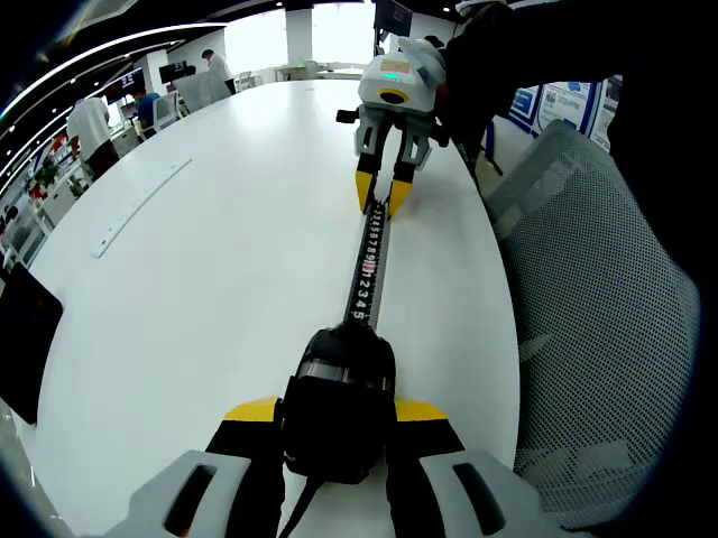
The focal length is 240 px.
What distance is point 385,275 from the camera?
0.227 m

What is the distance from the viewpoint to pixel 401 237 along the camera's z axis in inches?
10.17

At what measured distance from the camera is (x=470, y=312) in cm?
20.5

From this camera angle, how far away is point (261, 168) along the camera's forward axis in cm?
35.0

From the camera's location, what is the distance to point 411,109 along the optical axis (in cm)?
19.5

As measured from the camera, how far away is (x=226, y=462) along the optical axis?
0.156ft

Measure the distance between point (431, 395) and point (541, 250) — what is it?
228 millimetres

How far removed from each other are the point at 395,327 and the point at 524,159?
0.328 metres

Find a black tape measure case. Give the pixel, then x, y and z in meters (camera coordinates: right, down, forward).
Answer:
(338, 392), at (-0.002, 0.041, 0.083)

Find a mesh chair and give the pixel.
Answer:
[595, 324]

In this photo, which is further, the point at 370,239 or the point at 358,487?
the point at 370,239

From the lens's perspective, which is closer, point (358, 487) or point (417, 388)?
point (358, 487)

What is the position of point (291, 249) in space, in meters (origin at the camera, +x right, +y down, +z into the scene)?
(-0.056, -0.035, 0.244)

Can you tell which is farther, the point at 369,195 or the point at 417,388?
the point at 369,195

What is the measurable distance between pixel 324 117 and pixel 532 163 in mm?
523

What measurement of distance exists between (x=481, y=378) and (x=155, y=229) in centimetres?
44.3

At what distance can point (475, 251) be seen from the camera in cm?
25.1

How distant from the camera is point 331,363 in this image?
0.094m

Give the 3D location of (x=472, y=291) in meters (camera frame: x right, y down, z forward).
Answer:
(0.131, 0.010, 0.218)
